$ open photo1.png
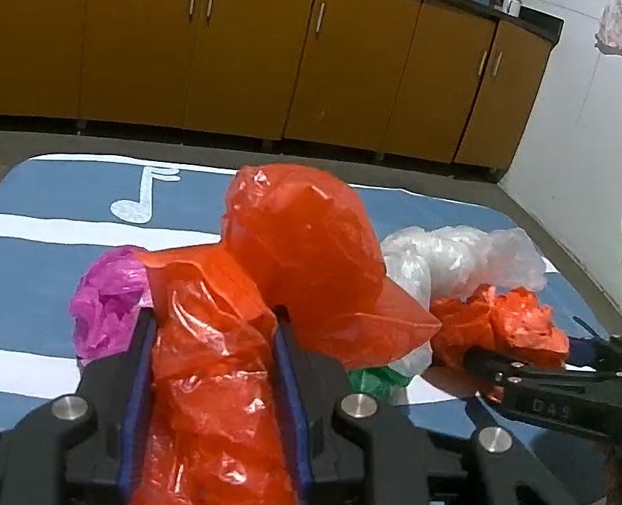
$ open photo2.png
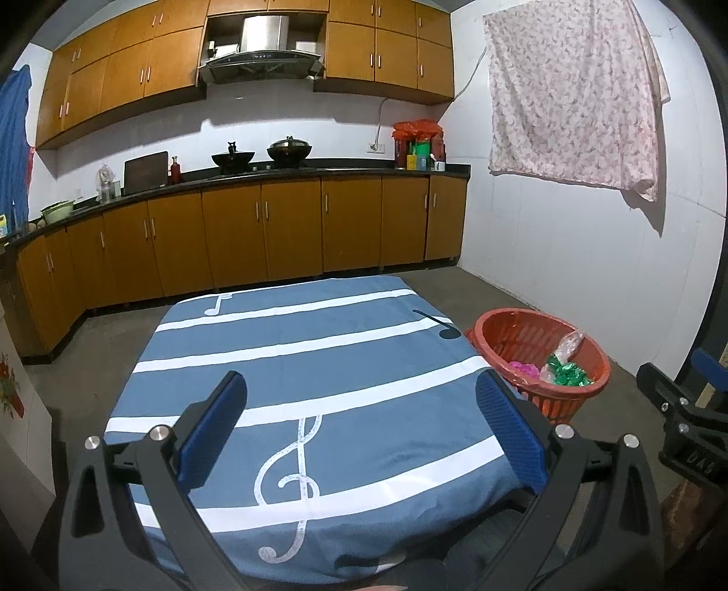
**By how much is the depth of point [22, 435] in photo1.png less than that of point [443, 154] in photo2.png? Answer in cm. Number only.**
203.2

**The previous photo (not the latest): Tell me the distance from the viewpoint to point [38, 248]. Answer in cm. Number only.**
26.8

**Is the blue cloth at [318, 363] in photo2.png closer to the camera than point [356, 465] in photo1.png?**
nope

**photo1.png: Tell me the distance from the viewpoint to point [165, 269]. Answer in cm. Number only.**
10.6

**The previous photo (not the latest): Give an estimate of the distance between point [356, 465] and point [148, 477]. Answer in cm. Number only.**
4.4

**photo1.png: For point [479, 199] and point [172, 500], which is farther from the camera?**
point [479, 199]

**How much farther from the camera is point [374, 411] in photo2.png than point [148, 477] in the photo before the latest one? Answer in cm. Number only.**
21.8

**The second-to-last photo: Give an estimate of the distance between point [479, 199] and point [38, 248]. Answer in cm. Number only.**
186.3

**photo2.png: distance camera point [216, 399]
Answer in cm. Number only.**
8.3

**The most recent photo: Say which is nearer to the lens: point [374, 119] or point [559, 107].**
point [559, 107]

